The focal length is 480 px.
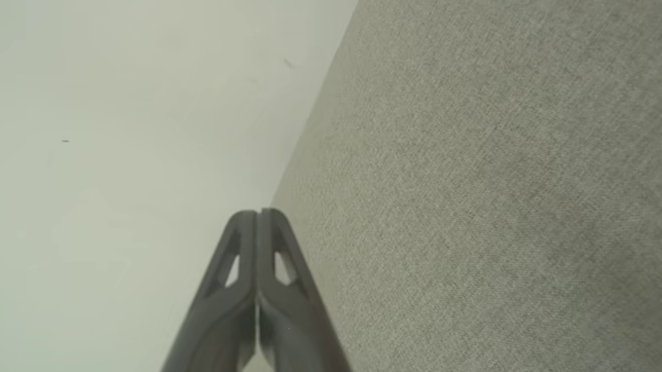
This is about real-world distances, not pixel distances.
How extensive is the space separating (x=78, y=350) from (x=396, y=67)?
685 millimetres

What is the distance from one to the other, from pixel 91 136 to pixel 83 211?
0.113m

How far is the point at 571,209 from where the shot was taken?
18.0 centimetres

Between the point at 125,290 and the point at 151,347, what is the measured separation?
129 millimetres

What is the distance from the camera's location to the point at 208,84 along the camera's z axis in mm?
568

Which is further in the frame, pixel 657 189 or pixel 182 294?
pixel 182 294

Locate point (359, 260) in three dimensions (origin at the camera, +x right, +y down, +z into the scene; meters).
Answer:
(0.018, 0.048, 0.310)

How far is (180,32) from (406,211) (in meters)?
0.385

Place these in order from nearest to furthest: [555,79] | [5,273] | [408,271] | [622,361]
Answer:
[622,361], [555,79], [408,271], [5,273]

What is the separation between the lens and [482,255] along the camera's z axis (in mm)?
211

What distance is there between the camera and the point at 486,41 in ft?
0.835

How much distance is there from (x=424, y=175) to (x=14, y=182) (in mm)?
546

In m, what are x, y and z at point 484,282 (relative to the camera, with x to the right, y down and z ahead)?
(0.063, 0.041, 0.206)

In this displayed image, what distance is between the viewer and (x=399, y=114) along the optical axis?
0.323 m

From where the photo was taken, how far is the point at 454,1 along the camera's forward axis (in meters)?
0.299

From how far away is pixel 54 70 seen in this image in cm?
52.1

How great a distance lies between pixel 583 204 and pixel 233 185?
515 millimetres

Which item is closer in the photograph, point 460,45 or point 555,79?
point 555,79

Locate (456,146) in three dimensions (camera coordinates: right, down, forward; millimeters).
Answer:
(62, -20, 251)

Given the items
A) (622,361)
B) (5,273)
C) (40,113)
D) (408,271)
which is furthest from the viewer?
(5,273)

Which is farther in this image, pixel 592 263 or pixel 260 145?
pixel 260 145

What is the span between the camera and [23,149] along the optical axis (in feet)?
1.815

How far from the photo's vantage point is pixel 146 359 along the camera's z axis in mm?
763
